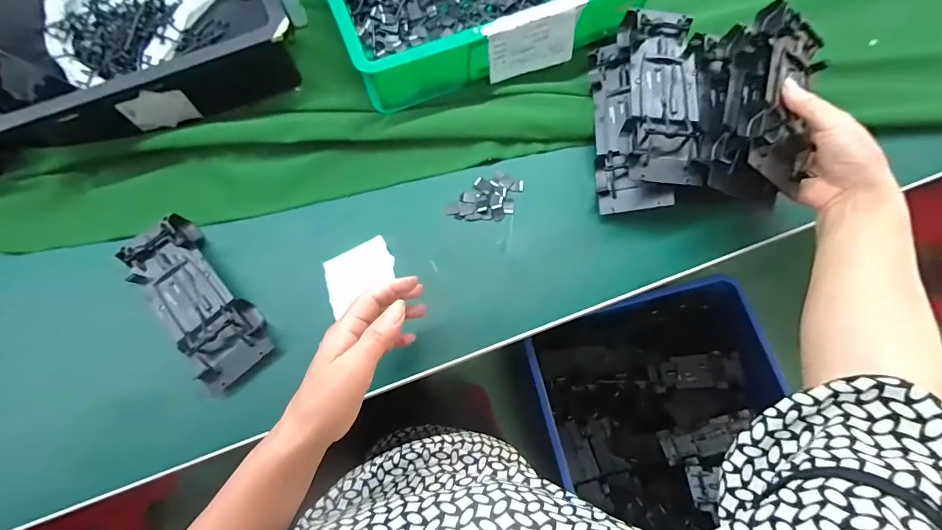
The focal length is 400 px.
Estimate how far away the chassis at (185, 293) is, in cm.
41.6
